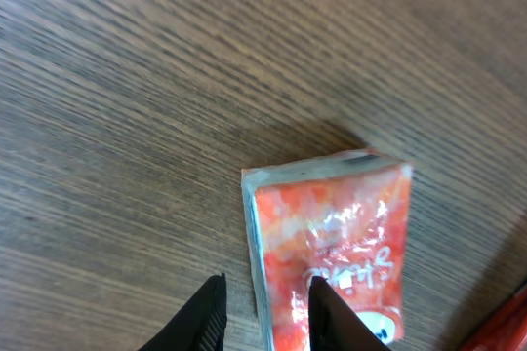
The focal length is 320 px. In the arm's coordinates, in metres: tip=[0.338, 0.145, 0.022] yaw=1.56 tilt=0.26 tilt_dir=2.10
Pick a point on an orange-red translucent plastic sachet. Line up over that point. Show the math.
Orange-red translucent plastic sachet: at (339, 245)
Where the gripper would land: (266, 290)
Error right in the picture ≈ 0.023 m
Error up in the picture ≈ 0.013 m
Picture right, in the arm's axes = (cos(yaw), sin(yaw)) = (cos(1.56), sin(1.56)) = (0.011, 1.000)
Picture up, in the arm's axes = (-sin(yaw), cos(yaw)) = (-1.000, 0.011)
Move = error right × picture right + error up × picture up = 0.023 × (0.011, 1.000) + 0.013 × (-1.000, 0.011) = (-0.013, 0.023) m
Goal = tip + move = (0.338, 0.145) + (-0.013, 0.023) = (0.325, 0.168) m
Length of the move = √((-0.013)² + 0.023²) = 0.026 m
Already lined up (within 0.02 m)? 0.026 ≥ 0.02, so no
